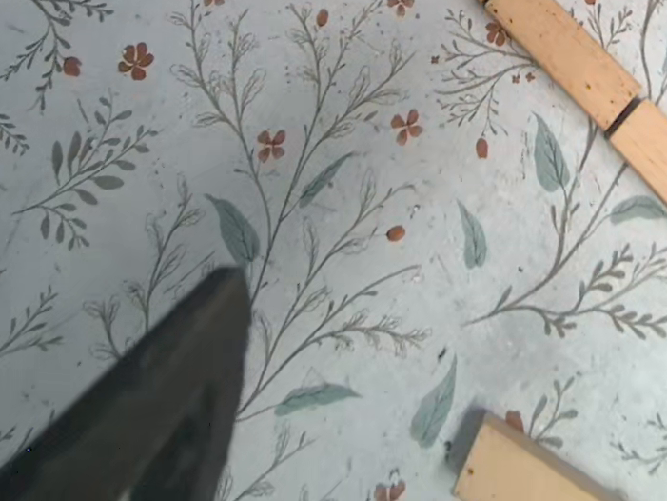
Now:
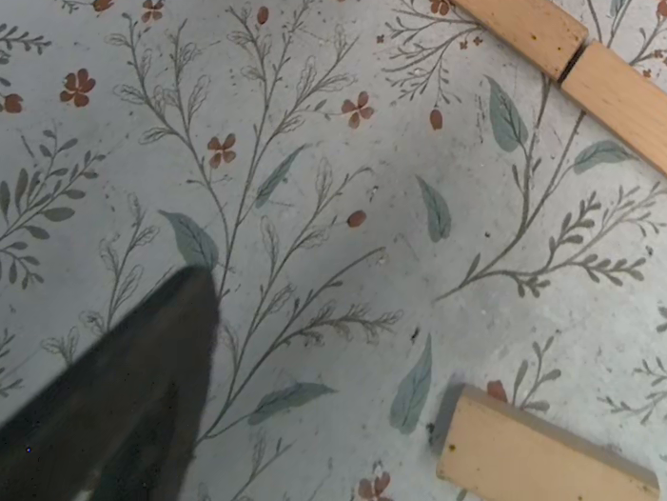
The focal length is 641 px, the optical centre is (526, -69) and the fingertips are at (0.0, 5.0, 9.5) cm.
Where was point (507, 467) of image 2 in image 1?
[521, 496]
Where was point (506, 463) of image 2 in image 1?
[520, 493]
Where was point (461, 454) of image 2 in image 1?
[478, 478]
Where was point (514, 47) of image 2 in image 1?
[567, 91]
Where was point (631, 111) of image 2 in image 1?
out of view
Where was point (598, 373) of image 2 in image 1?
[612, 420]
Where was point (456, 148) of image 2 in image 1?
[498, 179]
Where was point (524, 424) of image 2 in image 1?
[540, 459]
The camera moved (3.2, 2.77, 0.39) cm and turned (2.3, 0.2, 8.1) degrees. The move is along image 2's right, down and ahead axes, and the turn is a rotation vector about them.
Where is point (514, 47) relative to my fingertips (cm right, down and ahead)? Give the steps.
Same point in image 1: (567, 91)
Lens distortion: small
Without the rotation = (567, 91) rotated by (-2.3, -0.2, -8.1) degrees = (589, 111)
Parallax in x = 589 − 514 = 75 px
Pixels from centre = 589 − 526 = 63 px
Depth = (focal length × move right − pixels from centre × move ahead) ÷ parallax = (641 × 3.2 − 63 × 0.39) ÷ 75 = (2051.2 − 24.57) ÷ 75 = 2026.63 ÷ 75 = 27.0 cm
Right of the camera ≈ -0.5 cm
Down from the camera ≈ 4.6 cm
From the fingertips = (right, down, depth) − fingertips = (-0.5, 4.6, 27.0) − (0.0, 5.0, 9.5) = (-0.5, -0.4, 17.5) cm
Would the fingertips close on that exact spot? no
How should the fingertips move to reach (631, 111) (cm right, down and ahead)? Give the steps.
Same point in image 1: out of view, so can't triangulate
Estimated depth ≈ 25.8 cm
Right of the camera ≈ 4.2 cm
Down from the camera ≈ 6.8 cm
From the fingertips = (right, down, depth) − fingertips = (4.2, 6.8, 25.8) − (0.0, 5.0, 9.5) = (4.2, 1.8, 16.3) cm
Would the fingertips close on that exact spot? no
